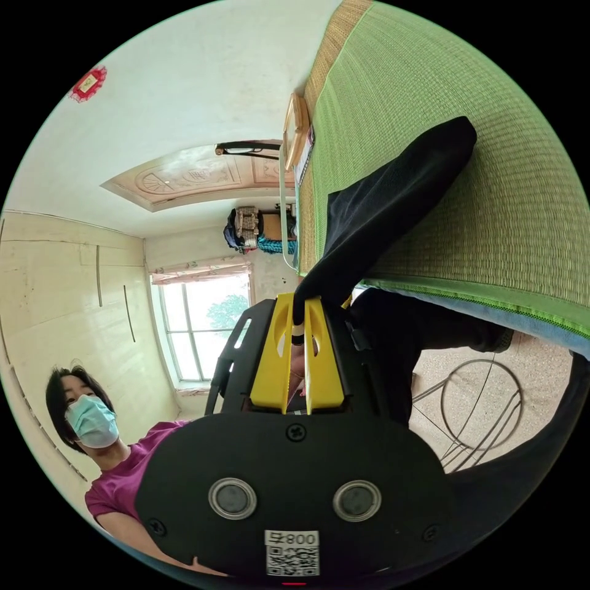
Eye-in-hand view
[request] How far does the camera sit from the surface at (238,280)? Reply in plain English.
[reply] Measured from the camera, the surface at (238,280) is 358 cm away.
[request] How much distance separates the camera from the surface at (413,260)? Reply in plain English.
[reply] The camera's distance to the surface at (413,260) comes out to 25 cm.
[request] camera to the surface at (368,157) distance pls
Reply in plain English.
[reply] From where the picture was taken, the surface at (368,157) is about 31 cm away.
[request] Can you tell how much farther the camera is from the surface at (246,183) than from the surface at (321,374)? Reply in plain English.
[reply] From the camera, the surface at (246,183) is more distant than the surface at (321,374) by 186 cm.
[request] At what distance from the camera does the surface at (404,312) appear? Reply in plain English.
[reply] The estimated depth of the surface at (404,312) from the camera is 35 cm.
